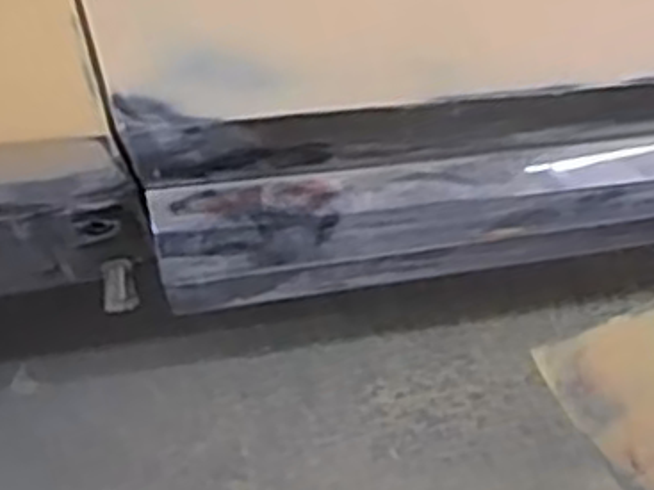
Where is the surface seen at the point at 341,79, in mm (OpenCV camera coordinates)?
(7, -72, 474)

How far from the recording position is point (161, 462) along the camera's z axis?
0.985m

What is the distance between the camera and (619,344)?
19.51 inches

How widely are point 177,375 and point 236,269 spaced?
0.456 metres

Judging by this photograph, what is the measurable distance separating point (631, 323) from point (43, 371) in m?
0.706

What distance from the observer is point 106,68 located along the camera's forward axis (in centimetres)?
45.3

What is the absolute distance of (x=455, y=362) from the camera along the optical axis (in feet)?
3.345

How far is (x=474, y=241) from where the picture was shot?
24.26 inches

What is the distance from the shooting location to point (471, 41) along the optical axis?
18.44 inches

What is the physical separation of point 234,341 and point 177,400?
0.080 meters

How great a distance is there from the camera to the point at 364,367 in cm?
102.4

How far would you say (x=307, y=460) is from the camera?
97.4cm

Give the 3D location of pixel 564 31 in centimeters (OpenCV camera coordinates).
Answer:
(10.6, -9.4, 47.8)

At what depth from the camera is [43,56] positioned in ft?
1.449

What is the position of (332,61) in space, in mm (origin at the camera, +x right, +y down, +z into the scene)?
(3, -78, 468)

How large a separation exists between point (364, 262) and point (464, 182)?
75 millimetres
